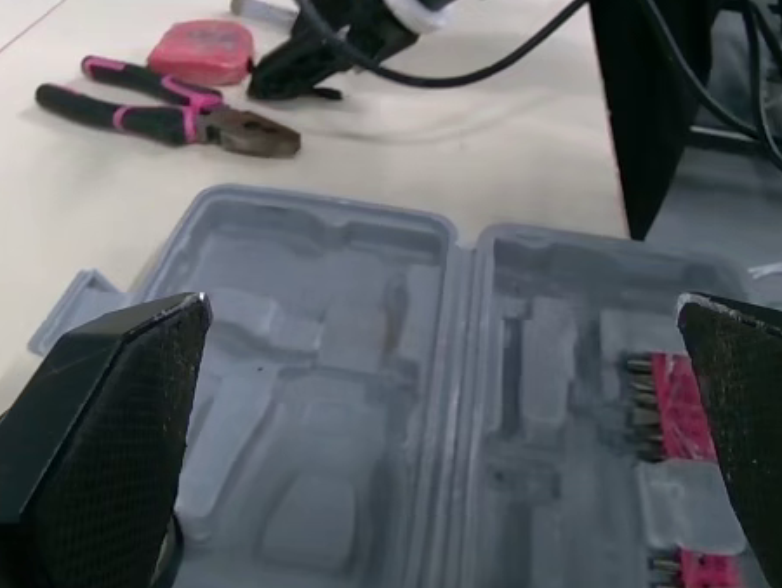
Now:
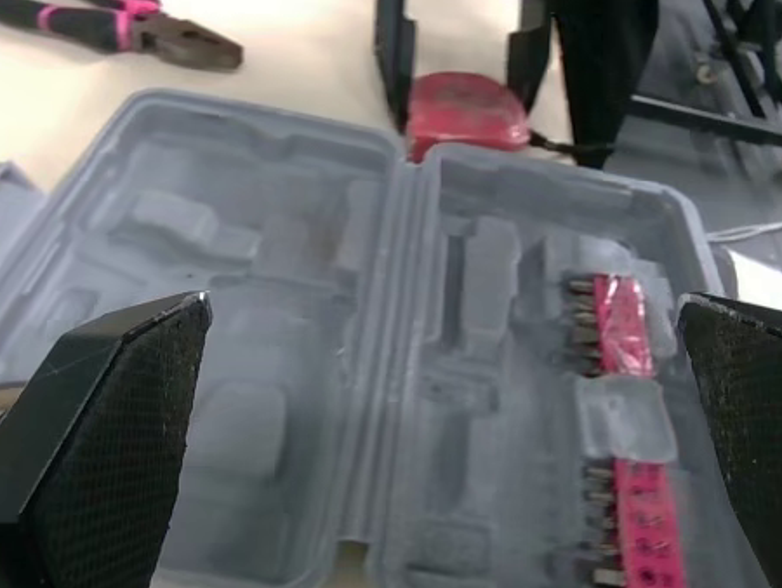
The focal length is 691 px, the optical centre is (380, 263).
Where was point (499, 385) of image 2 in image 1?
[561, 471]
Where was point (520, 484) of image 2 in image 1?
[586, 575]
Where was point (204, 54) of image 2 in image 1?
[264, 143]
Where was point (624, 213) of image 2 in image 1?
[678, 285]
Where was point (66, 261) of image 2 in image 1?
hidden
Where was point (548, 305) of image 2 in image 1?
[606, 386]
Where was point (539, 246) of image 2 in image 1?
[595, 324]
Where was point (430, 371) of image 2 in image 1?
[492, 458]
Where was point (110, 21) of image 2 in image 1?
[177, 118]
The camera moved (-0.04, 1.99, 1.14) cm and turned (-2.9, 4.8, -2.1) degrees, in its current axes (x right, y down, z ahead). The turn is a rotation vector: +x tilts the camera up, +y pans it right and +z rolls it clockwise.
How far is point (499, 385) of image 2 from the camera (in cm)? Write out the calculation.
In image 1: (561, 471)
Lens distortion: small
Corrected for the turn = (561, 471) rotated by (2.9, -4.8, 2.1) degrees = (491, 435)
Parallax in y = 435 - 385 = 50 px
Pixels from centre = 435 - 263 = 172 px
Depth = (focal length * move down - pixels from centre * move ahead) / parallax = (691 * 1.99 - 172 * 1.14) / 50 = (1375.09 - 196.08) / 50 = 1179.01 / 50 = 23.6 cm
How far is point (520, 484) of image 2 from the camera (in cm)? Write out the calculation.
In image 1: (586, 575)
Lens distortion: small
Corrected for the turn = (586, 575) rotated by (2.9, -4.8, 2.1) degrees = (510, 534)
Parallax in y = 534 - 484 = 50 px
Pixels from centre = 534 - 263 = 271 px
Depth = (focal length * move down - pixels from centre * move ahead) / parallax = (691 * 1.99 - 271 * 1.14) / 50 = (1375.09 - 308.94) / 50 = 1066.15 / 50 = 21.3 cm
